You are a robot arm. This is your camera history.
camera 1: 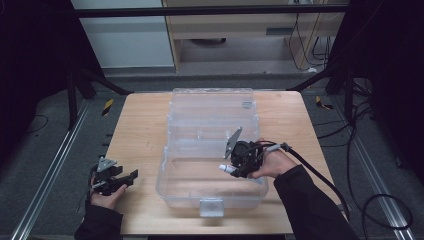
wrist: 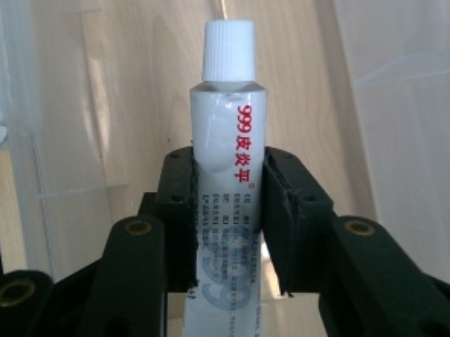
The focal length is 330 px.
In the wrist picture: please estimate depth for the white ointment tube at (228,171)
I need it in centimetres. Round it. The white ointment tube at (228,171) sits about 9 cm away.
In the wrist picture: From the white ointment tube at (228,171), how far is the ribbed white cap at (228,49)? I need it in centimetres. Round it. ~3 cm
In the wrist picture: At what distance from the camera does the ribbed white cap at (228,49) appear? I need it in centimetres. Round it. Approximately 9 cm.
